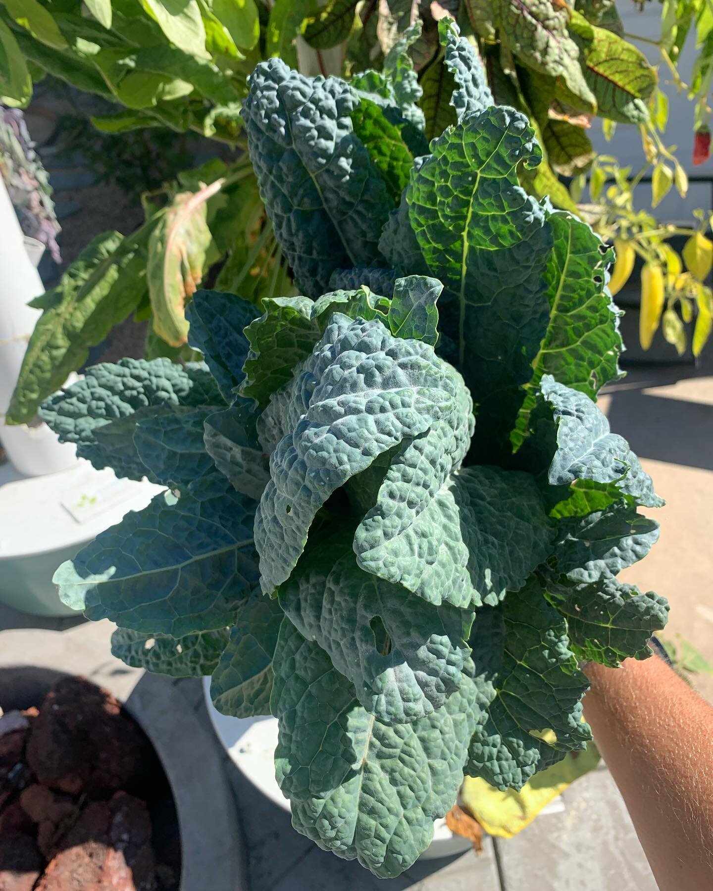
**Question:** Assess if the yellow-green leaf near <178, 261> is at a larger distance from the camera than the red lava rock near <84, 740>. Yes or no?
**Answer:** No

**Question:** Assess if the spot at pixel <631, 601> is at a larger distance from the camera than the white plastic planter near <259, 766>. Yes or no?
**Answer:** No

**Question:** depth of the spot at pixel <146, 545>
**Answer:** Around 49.9 cm

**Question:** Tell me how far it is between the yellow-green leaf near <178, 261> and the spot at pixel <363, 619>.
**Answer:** Around 42.2 cm

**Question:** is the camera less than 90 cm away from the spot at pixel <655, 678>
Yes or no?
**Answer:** Yes

